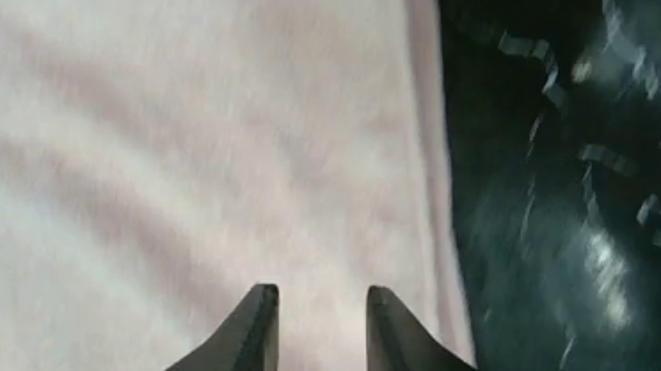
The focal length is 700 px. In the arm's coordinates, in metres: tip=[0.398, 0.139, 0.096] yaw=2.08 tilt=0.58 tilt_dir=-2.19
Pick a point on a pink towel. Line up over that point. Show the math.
Pink towel: at (34, 162)
Spot straight below the gripper: (395, 186)
Gap right in the picture ≈ -0.135 m
Gap up in the picture ≈ 0.001 m
Picture right, in the arm's axes = (cos(yaw), sin(yaw)) = (cos(2.08), sin(2.08)) = (-0.487, 0.873)
Picture up, in the arm's axes = (-sin(yaw), cos(yaw)) = (-0.873, -0.487)
Move = gap right × picture right + gap up × picture up = -0.135 × (-0.487, 0.873) + 0.001 × (-0.873, -0.487) = (0.065, -0.118) m
Goal = tip + move = (0.398, 0.139) + (0.065, -0.118) = (0.463, 0.021) m
Distance to move = √(0.065² + (-0.118)²) = 0.135 m
Lined up already (within 0.02 m)? 0.135 ≥ 0.02, so no
